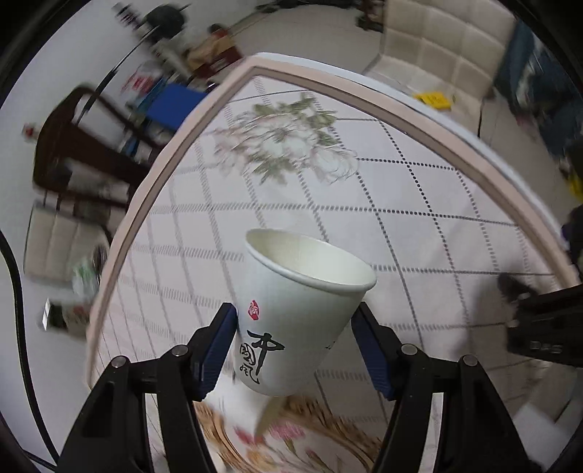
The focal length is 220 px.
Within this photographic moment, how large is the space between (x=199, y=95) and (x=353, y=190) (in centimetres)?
129.1

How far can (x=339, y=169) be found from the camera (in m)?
0.239

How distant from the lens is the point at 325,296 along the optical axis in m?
0.088

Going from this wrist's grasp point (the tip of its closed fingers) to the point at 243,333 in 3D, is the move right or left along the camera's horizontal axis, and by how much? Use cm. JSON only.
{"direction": "left", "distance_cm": 2.6}

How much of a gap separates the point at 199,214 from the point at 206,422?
294 mm

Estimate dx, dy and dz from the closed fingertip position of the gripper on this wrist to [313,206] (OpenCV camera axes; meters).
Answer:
(0.023, -0.079, 0.110)

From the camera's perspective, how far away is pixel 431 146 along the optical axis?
213 mm

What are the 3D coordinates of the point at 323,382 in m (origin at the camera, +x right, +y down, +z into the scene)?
(0.034, 0.151, 0.214)

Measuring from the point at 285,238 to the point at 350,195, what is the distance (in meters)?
0.120

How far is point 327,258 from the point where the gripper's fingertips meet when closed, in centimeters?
3.8

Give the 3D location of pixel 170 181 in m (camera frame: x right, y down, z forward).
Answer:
(-0.190, -0.102, 0.300)

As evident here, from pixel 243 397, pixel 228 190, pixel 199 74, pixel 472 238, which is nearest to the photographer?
pixel 243 397

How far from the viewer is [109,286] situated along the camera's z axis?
31.8 centimetres

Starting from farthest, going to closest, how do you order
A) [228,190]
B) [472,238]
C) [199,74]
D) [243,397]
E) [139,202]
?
[199,74] > [139,202] > [228,190] > [472,238] > [243,397]

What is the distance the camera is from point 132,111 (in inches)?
44.09

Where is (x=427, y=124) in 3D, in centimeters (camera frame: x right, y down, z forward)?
(17.1, -15.5, 21.6)

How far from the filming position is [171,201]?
11.57 inches

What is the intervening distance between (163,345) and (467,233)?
42.9cm

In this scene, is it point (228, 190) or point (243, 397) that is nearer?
point (243, 397)

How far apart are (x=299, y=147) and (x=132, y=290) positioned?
0.337m

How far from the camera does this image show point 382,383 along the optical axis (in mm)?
68

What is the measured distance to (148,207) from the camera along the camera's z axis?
307 mm

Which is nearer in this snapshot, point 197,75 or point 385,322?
point 385,322

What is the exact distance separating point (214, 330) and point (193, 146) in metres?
0.309

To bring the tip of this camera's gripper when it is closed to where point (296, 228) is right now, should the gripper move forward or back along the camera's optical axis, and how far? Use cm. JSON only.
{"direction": "forward", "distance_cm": 11.2}

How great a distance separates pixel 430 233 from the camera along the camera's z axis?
0.206 metres

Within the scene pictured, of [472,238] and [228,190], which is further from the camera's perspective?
[228,190]
